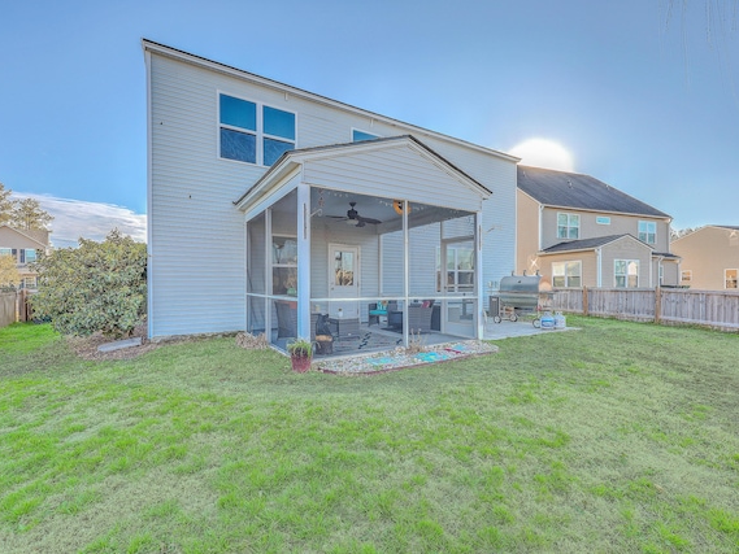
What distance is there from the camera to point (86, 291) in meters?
7.13

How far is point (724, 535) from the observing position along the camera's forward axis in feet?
6.27

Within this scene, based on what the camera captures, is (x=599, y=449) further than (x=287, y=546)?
Yes

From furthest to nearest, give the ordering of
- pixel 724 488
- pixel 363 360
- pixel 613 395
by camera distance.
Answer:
1. pixel 363 360
2. pixel 613 395
3. pixel 724 488

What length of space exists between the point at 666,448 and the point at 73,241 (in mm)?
12058

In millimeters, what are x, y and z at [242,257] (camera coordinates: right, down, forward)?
(-3166, -490, 8376)

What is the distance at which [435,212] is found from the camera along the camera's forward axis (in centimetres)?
786

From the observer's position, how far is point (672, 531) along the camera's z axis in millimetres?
1942

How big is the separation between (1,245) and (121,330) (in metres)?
30.5

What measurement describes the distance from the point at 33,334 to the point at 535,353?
12814mm

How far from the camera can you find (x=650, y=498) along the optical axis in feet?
7.35

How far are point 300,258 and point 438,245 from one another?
22.7 feet

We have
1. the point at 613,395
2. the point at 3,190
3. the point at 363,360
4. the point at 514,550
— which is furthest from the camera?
the point at 3,190

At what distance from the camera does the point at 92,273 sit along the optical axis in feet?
24.0

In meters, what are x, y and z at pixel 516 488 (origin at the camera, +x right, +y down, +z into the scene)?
(1.04, 1.50, 2.33)

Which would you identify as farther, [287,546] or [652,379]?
[652,379]

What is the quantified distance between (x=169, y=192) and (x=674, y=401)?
964cm

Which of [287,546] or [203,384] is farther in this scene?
[203,384]

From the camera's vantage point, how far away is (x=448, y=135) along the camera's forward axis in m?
11.5

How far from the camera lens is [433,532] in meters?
1.93

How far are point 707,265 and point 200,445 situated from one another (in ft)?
98.2

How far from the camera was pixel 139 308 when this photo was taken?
24.5ft

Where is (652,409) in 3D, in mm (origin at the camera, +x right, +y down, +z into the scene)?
(3323, 1551, 3806)
